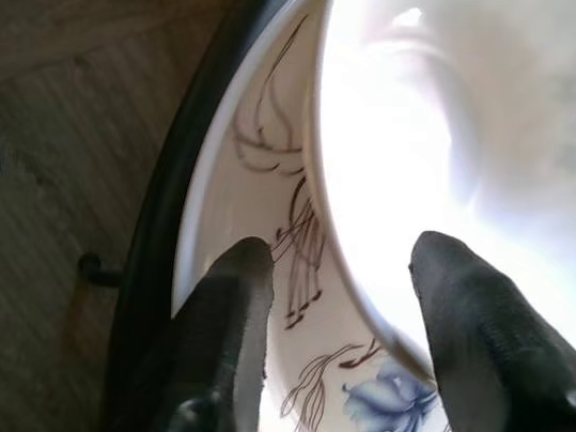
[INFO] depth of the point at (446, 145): 5.7 inches.
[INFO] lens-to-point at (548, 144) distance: 5.7 inches.
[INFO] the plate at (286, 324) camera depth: 5.1 inches.
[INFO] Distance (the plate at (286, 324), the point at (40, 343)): 28.0 inches.
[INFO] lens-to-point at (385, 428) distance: 5.9 inches.
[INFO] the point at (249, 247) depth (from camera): 3.9 inches.
